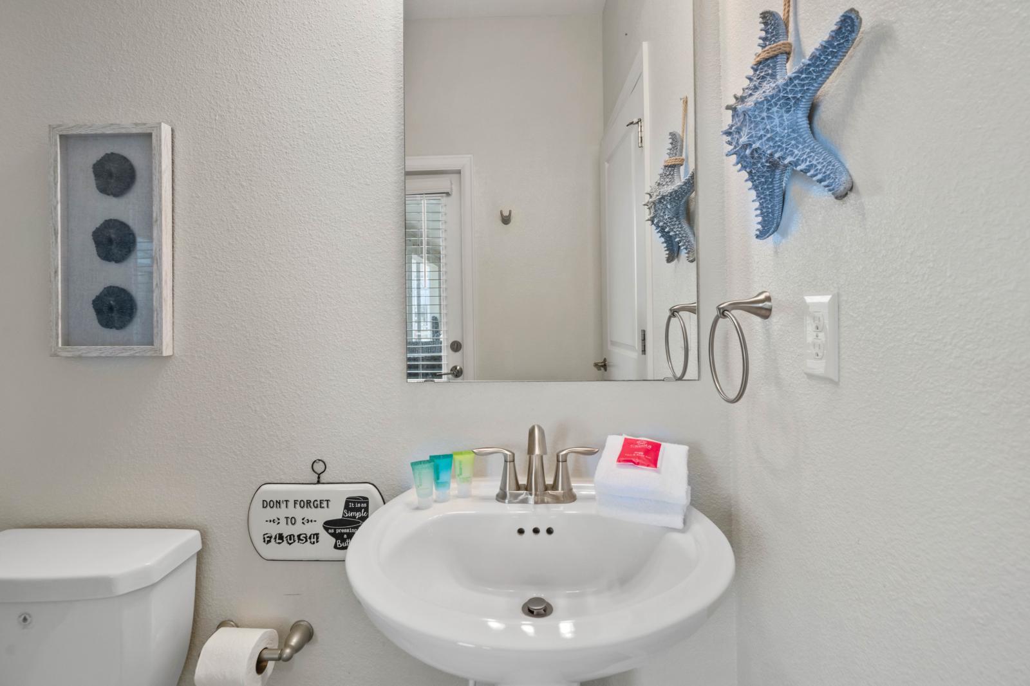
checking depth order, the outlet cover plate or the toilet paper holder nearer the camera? The outlet cover plate
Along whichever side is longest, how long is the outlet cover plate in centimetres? 10.8 cm
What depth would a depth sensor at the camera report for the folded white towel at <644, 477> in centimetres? 105.6 cm
